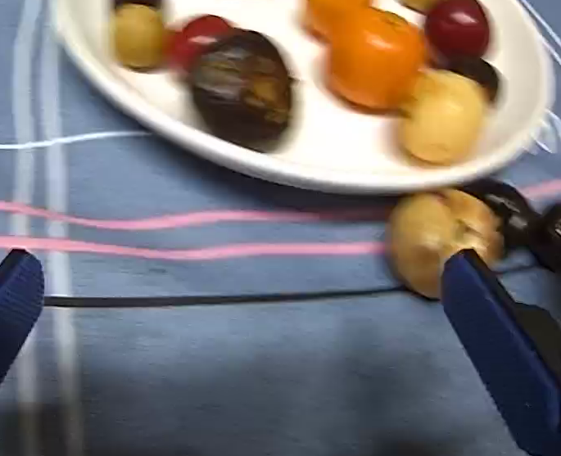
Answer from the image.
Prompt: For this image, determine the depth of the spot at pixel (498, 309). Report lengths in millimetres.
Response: around 94 millimetres

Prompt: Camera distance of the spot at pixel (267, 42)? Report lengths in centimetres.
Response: around 17.7 centimetres

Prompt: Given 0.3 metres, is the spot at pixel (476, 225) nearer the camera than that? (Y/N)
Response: Y

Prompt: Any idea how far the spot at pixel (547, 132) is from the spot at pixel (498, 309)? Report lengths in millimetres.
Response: around 180 millimetres

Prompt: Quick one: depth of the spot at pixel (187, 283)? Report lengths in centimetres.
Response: around 16.4 centimetres

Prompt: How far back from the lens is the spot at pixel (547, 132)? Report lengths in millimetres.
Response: around 233 millimetres

